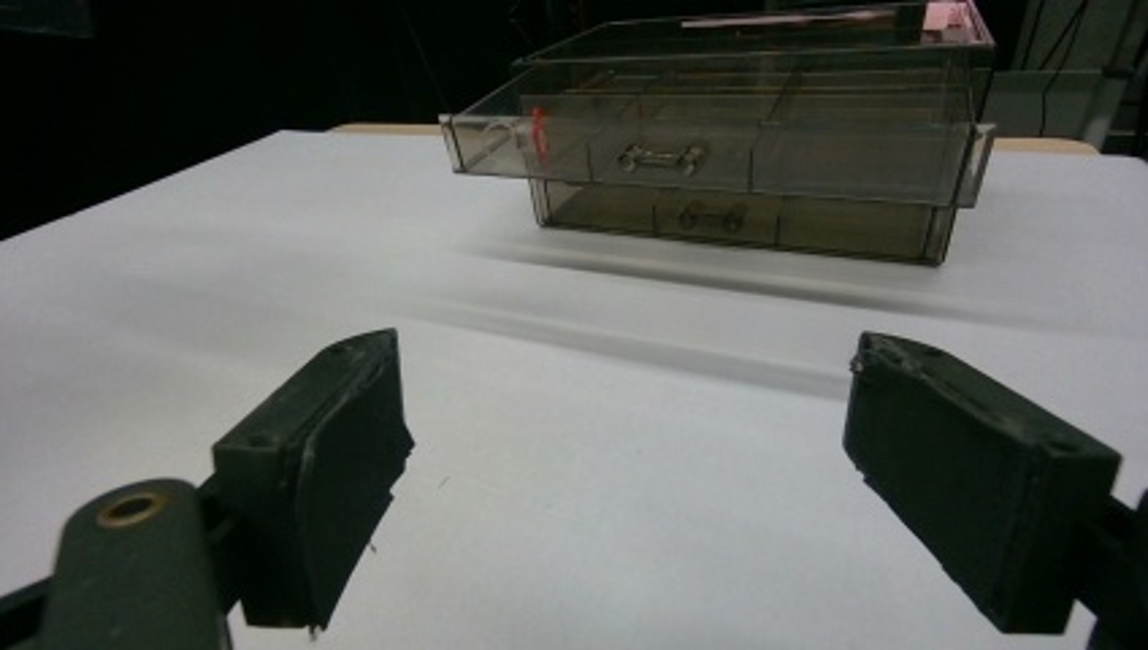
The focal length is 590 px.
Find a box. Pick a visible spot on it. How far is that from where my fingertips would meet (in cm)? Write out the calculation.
Where the fingertips would meet: pixel (619, 358), depth ≈ 11.2 cm
Box: pixel (759, 128), depth ≈ 22.6 cm
Ahead = object depth − fingertip depth = 22.6 − 11.2 = 11.4 cm
Right of the fingertips ≈ 6.3 cm
Down from the fingertips ≈ -8.2 cm
Distance = √(ahead² + right² + down²) = √(11.4² + 6.3² + (-8.2)²) = 15.4 cm
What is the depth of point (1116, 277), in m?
0.272
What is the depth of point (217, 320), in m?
0.340
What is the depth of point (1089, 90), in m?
1.344
